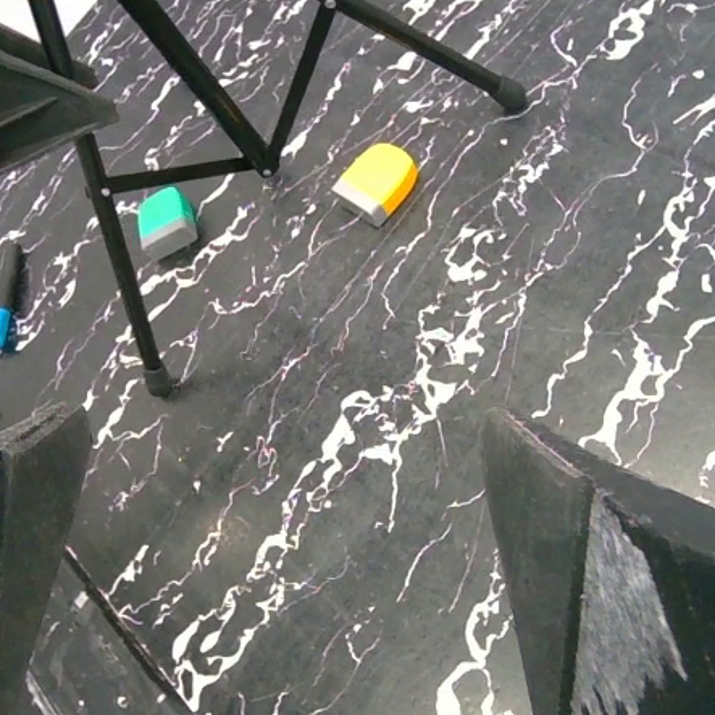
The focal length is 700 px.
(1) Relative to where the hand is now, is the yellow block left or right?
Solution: right
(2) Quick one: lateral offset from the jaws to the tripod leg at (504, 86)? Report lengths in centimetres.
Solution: 14.3 right
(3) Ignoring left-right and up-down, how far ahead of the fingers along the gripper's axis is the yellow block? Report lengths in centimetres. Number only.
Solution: 31.1
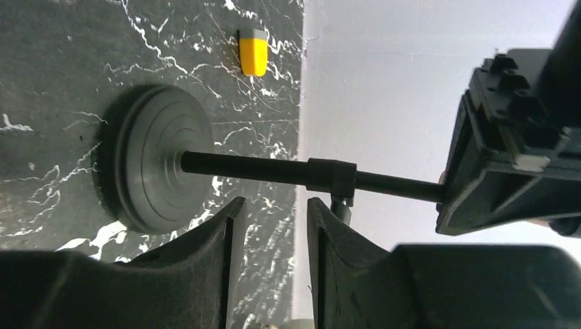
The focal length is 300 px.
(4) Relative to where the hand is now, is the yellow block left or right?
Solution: left
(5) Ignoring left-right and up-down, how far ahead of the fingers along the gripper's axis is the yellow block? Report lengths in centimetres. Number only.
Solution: 24.0
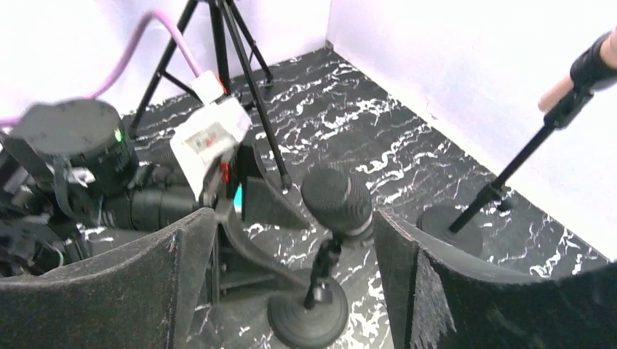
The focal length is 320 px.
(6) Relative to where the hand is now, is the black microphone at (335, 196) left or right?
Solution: right
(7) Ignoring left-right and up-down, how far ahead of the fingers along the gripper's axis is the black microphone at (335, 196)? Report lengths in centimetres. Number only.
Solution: 3.7
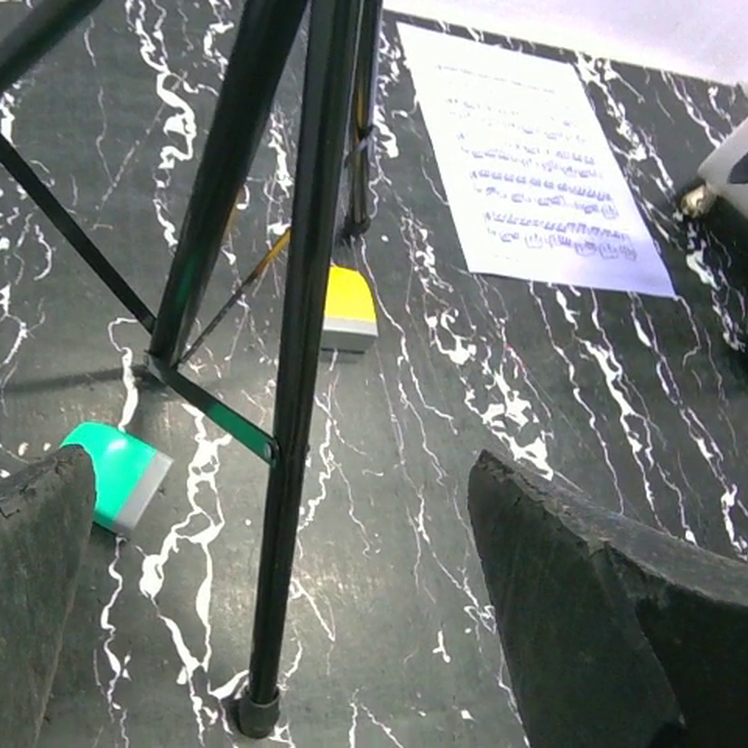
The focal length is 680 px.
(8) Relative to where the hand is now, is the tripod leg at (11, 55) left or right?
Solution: left
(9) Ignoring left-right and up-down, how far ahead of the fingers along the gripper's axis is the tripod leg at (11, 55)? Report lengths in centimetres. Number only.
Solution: 15.4
